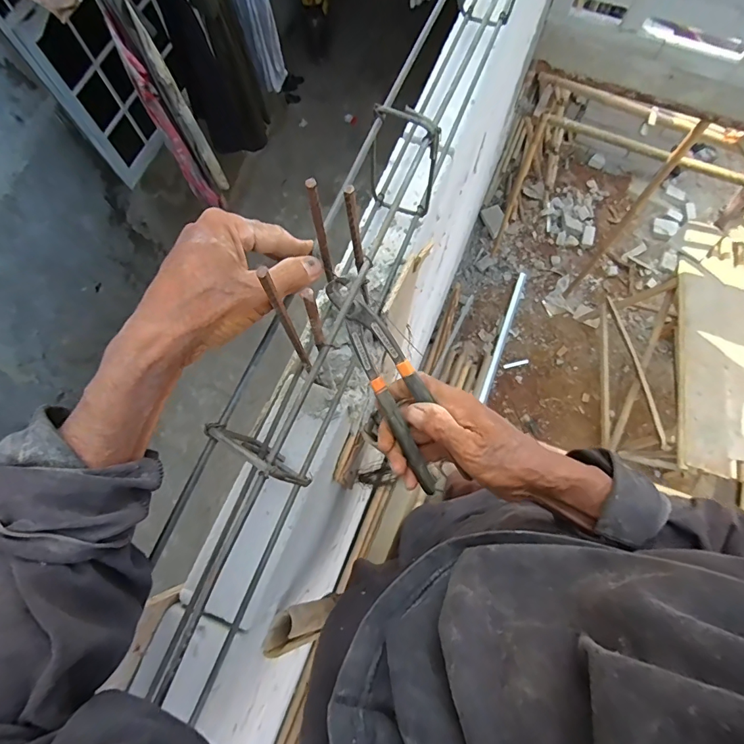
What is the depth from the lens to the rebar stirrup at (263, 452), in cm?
36.1
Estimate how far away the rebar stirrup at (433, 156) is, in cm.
44.8
